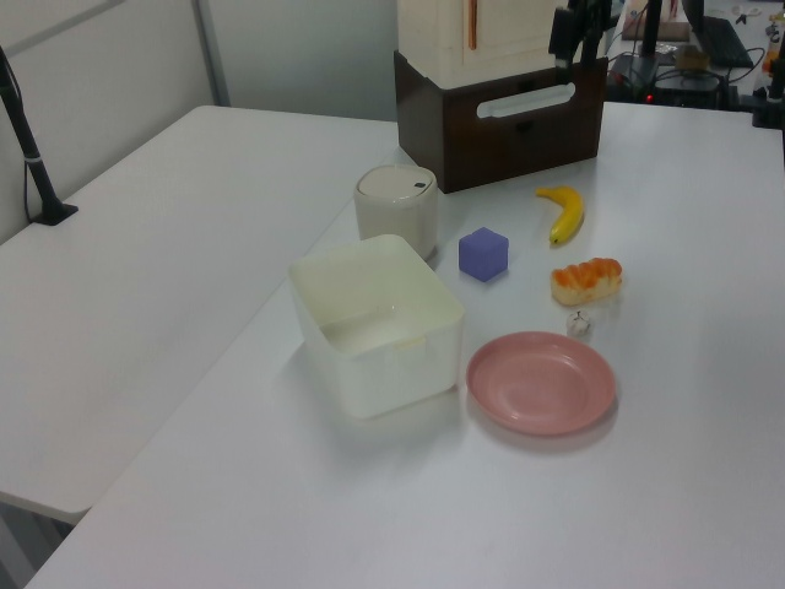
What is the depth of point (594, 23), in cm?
104.8
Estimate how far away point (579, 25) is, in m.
1.009
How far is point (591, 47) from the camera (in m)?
1.091
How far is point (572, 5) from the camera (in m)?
0.995
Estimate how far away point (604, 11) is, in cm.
107.1
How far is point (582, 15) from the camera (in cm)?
100.0
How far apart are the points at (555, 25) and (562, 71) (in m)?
0.067
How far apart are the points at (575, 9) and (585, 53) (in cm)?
11.5
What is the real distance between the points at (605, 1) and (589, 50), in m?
0.069
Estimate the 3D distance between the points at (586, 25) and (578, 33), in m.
0.017
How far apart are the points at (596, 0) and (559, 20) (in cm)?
8.6
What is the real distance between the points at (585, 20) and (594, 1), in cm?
3.6
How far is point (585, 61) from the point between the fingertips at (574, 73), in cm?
4.3
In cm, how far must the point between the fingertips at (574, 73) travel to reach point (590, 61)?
4.4
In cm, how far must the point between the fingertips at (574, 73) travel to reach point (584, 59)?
4.4
